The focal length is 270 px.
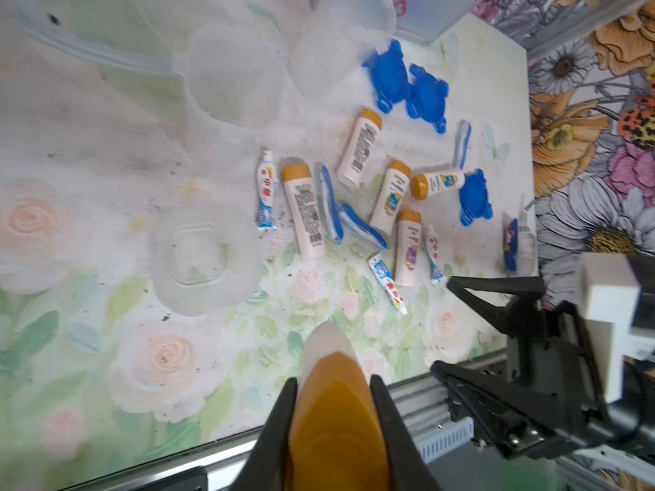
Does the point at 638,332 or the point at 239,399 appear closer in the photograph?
the point at 638,332

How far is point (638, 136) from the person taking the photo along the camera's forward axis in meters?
0.568

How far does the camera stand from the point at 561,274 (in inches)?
27.22

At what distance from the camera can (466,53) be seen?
58.3 cm

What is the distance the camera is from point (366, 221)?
0.440 meters

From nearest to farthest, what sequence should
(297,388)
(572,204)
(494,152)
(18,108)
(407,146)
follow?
(297,388) → (18,108) → (407,146) → (494,152) → (572,204)

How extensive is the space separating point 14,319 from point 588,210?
998 mm

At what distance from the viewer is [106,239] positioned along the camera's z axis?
0.285 m

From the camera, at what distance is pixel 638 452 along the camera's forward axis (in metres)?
0.188

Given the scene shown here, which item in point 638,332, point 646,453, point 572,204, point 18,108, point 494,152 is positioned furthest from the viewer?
point 572,204

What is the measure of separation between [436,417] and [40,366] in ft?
1.784

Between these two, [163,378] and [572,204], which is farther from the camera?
[572,204]

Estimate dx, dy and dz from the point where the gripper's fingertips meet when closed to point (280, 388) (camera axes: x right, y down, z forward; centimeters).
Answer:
(-6.4, 12.4, 26.7)

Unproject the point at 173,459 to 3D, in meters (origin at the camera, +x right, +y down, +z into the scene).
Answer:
(-0.165, 0.216, 0.308)

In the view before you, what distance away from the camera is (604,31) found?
24.24 inches

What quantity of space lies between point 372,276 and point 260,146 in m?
0.245

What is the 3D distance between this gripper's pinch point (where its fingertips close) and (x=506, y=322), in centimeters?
24.0

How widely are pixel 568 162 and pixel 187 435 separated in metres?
0.940

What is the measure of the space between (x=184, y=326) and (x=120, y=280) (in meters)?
0.077

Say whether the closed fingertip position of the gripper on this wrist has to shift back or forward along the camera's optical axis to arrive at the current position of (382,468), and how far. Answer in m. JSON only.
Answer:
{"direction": "back", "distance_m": 0.037}

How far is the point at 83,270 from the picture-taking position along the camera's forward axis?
0.276 metres

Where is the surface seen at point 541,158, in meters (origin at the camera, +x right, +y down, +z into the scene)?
(0.591, -0.226, 0.732)

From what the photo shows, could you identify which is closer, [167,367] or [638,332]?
[638,332]

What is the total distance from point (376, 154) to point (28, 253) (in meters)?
0.431

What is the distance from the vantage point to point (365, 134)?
414 millimetres

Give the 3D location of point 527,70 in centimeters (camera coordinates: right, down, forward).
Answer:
(57.6, -47.0, 76.0)

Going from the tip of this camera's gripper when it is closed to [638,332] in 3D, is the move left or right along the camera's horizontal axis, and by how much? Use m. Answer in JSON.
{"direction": "right", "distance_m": 0.175}
